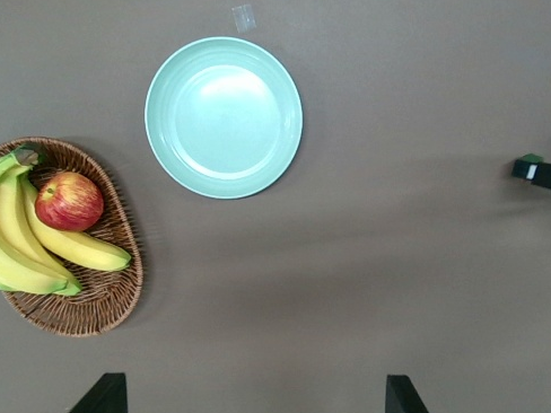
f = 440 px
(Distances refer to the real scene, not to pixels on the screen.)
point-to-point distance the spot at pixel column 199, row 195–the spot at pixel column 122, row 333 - 24 cm.
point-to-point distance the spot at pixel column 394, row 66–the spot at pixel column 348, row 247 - 24 cm.
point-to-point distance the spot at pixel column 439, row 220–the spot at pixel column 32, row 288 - 52 cm.
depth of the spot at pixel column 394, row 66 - 54 cm.
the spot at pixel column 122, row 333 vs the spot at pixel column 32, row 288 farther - The spot at pixel column 122, row 333.
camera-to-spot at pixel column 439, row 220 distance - 58 cm.
